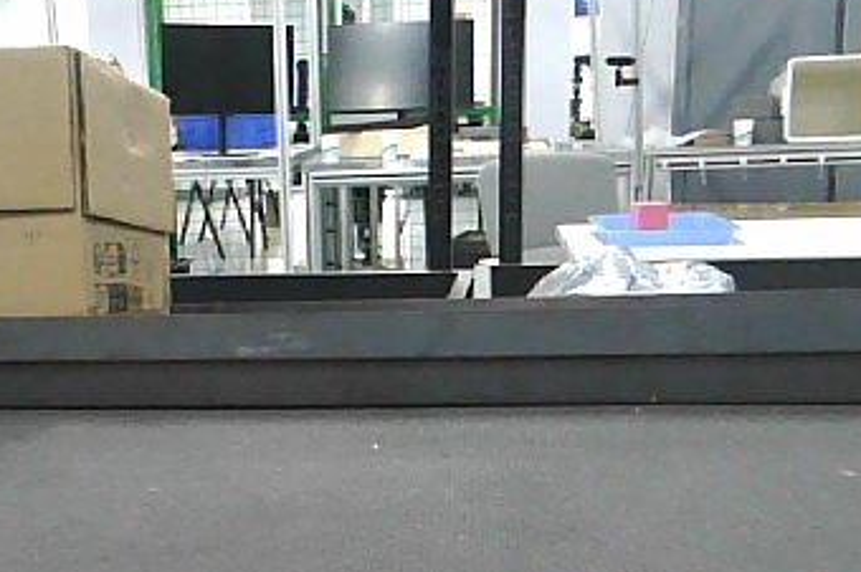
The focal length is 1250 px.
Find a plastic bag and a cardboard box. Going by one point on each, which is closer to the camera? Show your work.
Plastic bag: pixel (601, 269), depth ≈ 161.4 cm
Cardboard box: pixel (16, 163), depth ≈ 98.5 cm
Depths: 98.5 < 161.4
Answer: cardboard box
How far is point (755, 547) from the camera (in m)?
0.65
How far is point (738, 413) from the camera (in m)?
0.89
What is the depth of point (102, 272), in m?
1.03
